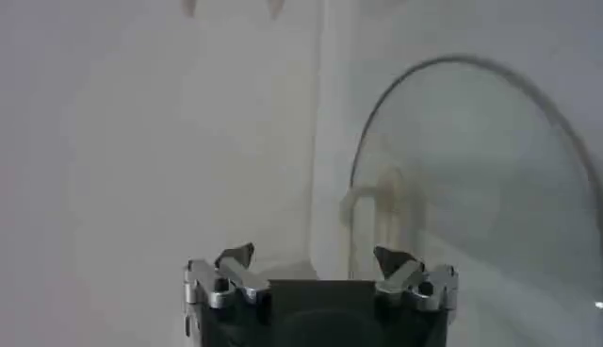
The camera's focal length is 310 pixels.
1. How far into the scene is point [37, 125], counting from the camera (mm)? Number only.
478
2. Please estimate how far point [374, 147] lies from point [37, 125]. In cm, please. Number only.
51
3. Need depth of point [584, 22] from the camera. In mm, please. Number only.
146
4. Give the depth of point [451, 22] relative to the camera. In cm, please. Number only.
23
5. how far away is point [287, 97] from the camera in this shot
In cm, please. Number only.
54
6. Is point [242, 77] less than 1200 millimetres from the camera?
Yes.
